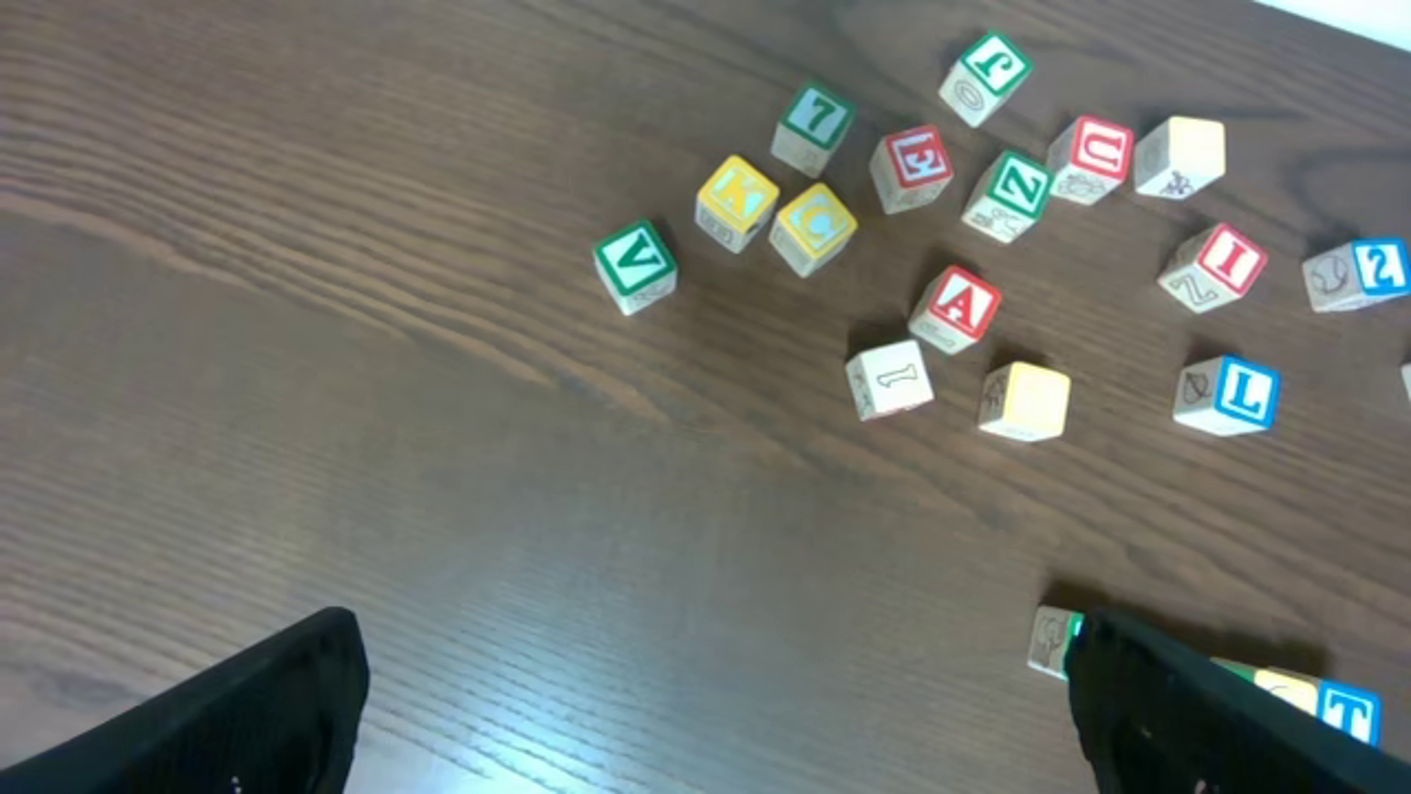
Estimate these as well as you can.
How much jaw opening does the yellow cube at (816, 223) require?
~3.9 centimetres
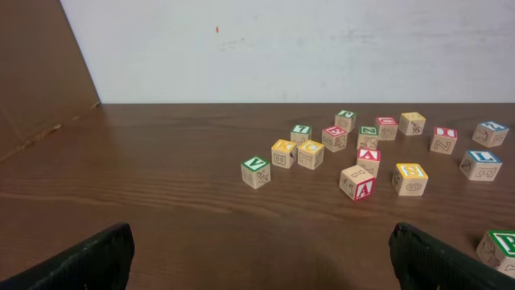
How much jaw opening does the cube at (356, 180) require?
~4.5 centimetres
